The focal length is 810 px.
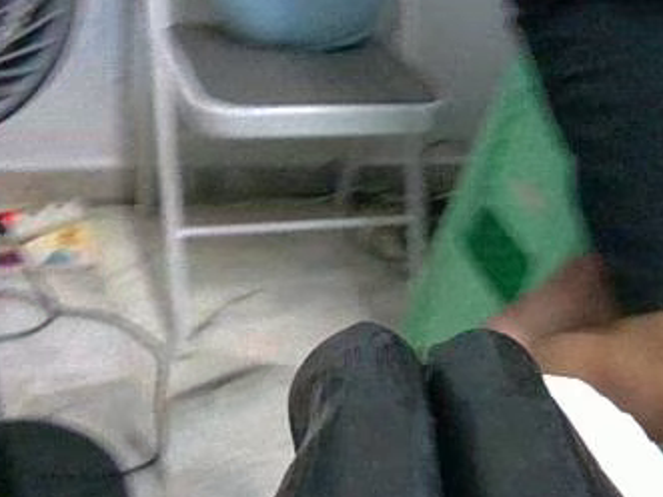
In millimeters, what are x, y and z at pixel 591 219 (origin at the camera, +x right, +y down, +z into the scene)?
(227, -24, 709)

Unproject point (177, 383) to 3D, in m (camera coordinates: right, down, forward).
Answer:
(-0.220, 0.195, 1.152)

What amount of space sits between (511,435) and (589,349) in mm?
663

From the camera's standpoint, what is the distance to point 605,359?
669 mm

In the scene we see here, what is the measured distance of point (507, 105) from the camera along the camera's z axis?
95.4 centimetres

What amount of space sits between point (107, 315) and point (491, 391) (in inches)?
48.49

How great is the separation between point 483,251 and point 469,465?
0.953 m

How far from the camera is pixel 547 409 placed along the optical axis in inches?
2.89

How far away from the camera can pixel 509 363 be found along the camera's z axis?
0.272 ft

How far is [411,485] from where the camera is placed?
6.2 cm

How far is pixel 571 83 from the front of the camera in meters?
0.733

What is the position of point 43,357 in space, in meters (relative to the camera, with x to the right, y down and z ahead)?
(-0.415, 0.159, 1.172)

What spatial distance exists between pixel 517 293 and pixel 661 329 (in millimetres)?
317

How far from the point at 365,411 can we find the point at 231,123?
99.7 centimetres

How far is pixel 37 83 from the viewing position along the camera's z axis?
1.913ft

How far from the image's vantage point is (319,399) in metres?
0.078

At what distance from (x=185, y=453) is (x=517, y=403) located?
40.50 inches

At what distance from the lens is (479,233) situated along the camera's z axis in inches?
39.88
